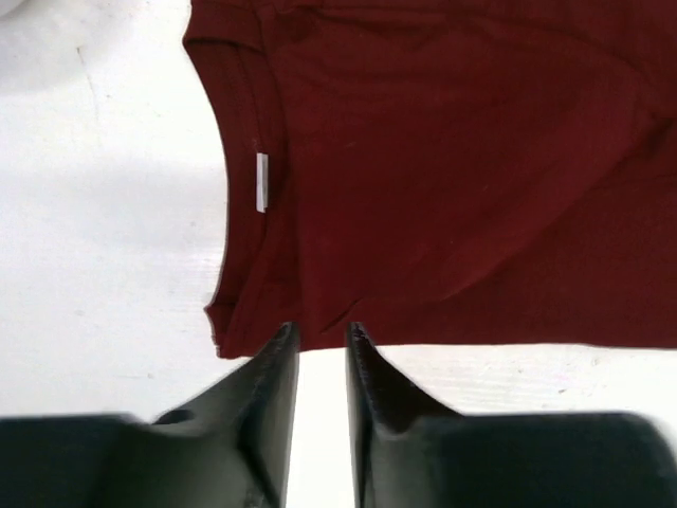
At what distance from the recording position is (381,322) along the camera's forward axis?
260 mm

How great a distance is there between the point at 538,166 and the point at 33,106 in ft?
0.97

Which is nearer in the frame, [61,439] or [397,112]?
[61,439]

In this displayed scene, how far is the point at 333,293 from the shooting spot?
0.25m

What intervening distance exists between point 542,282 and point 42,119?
0.32 m

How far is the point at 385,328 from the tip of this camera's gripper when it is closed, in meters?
0.12

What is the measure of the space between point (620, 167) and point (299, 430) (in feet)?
0.81

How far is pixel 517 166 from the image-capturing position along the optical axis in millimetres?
235

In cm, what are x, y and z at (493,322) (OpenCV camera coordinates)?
(9.3, 4.1, 25.9)

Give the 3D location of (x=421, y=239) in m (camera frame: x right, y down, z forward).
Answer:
(0.045, -0.011, 0.245)

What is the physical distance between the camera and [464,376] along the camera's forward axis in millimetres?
273

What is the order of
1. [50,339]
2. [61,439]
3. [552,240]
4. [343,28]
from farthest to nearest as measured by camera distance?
1. [50,339]
2. [552,240]
3. [343,28]
4. [61,439]

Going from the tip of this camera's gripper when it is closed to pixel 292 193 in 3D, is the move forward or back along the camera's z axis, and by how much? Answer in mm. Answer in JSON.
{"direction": "forward", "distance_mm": 92}

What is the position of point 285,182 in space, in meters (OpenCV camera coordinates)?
(-0.035, -0.043, 0.239)

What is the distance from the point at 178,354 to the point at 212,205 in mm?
103

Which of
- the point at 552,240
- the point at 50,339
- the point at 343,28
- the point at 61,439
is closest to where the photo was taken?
the point at 61,439

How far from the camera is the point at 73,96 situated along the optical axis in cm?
23.7

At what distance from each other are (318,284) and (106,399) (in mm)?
173

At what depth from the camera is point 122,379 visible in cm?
27.8

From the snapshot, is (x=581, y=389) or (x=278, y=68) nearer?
(x=278, y=68)

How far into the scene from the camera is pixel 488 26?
0.22 metres

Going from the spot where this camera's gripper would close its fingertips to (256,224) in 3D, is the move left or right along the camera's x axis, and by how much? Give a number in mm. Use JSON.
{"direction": "left", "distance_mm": 45}

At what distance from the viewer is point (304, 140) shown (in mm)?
232

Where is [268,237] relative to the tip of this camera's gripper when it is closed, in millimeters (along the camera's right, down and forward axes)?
(-38, -36, 99)

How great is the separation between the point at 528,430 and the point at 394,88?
8.69 inches

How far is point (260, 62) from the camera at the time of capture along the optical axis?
0.23 meters

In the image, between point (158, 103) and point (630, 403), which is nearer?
point (158, 103)
